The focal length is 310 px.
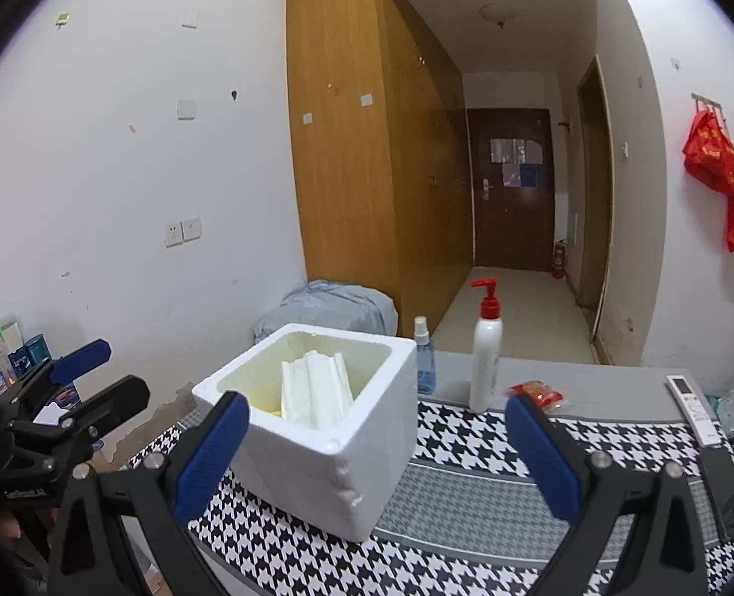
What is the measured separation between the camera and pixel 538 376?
0.474 metres

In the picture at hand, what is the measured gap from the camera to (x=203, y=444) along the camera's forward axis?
7.5cm

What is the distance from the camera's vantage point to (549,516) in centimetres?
22.8

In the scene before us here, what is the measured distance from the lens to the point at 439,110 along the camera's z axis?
2083 mm

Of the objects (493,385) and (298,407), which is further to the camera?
(493,385)

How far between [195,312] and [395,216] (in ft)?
3.350

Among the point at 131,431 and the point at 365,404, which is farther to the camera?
the point at 131,431

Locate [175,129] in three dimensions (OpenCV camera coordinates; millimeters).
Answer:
(-788, -693, 936)

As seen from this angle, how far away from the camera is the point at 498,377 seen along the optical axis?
0.498 meters

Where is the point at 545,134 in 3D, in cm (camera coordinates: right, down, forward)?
(210.6, -197.1, 283.4)

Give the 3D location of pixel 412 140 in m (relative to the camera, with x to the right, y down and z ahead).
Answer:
(0.257, -0.912, 1.596)

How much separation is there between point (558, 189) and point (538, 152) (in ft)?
1.667

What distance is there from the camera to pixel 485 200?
349.3 centimetres

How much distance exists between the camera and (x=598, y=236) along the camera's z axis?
6.795 feet

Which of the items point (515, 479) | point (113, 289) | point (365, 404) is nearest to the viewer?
point (365, 404)

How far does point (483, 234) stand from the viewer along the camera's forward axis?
11.983 feet

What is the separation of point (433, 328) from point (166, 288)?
71.64 inches

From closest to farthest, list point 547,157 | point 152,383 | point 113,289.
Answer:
point 113,289
point 152,383
point 547,157

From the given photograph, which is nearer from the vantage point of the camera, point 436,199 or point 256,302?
point 256,302

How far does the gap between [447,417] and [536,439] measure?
0.377 m

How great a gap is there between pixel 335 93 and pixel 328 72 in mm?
142

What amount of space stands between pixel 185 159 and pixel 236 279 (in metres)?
0.610

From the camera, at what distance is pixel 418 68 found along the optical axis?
1.634m
